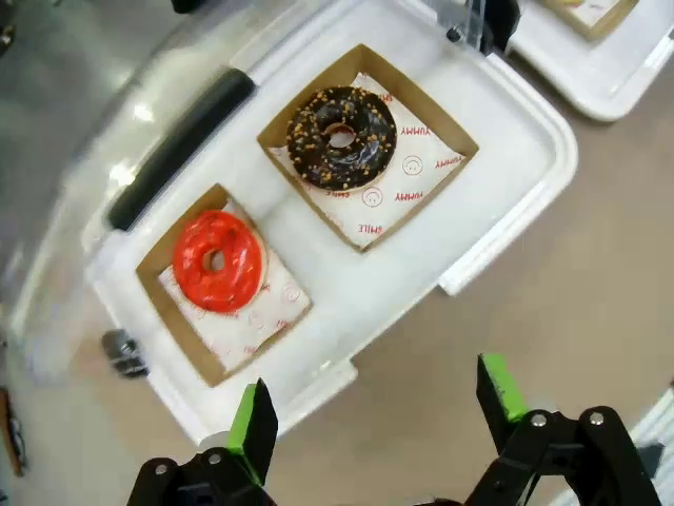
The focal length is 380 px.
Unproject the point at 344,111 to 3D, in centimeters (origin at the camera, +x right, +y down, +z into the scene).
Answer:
(0.7, -11.7, 29.0)

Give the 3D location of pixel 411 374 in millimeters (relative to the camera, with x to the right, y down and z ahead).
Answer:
(65, 101, 319)

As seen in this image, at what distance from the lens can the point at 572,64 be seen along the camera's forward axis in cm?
28.1

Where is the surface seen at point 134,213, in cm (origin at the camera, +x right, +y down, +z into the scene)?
(-9.1, -2.0, 15.4)

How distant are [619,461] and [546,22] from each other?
0.38m

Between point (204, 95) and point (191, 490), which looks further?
point (204, 95)

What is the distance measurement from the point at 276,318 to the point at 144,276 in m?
0.14

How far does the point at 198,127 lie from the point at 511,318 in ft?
0.93

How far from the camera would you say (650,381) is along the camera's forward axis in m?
0.27

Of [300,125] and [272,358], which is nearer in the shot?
[300,125]

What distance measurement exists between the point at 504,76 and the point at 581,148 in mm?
97

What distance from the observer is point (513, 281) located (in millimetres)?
303

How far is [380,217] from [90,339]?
36.7 cm

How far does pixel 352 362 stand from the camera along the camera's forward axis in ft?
1.08

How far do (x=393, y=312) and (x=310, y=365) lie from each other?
87 mm

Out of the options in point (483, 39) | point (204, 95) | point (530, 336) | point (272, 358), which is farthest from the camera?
point (272, 358)

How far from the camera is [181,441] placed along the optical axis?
14.26 inches

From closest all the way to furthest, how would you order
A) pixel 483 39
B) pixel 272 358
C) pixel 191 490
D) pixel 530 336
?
pixel 191 490 → pixel 483 39 → pixel 530 336 → pixel 272 358

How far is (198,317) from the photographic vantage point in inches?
13.57

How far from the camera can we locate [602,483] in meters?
0.07

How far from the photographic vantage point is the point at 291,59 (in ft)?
1.12

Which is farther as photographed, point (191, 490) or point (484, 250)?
point (484, 250)

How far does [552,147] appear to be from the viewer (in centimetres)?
27.9
